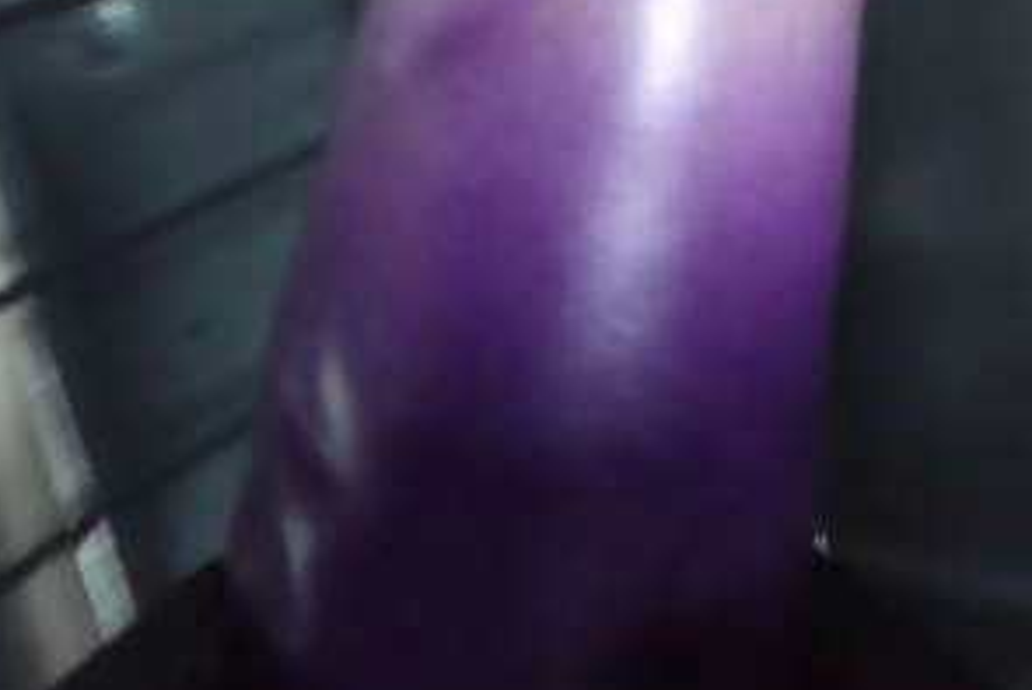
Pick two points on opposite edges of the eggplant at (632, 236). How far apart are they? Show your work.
Actual span ≈ 3.5 cm
Edges: (312, 214), (839, 251)
Apparent span = sqrt((839 - 312)^2 + (251 - 214)^2) = 528 px
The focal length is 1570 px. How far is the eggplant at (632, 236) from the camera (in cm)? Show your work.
Depth = focal length * actual span / apparent span = 1570 * 3.5 / 528 = 10.4 cm
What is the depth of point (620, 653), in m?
0.099
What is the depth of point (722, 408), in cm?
10.0
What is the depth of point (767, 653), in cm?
10.4
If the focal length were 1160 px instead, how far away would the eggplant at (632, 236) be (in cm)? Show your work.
Depth = focal length * actual span / apparent span = 1160 * 3.5 / 528 = 7.7 cm
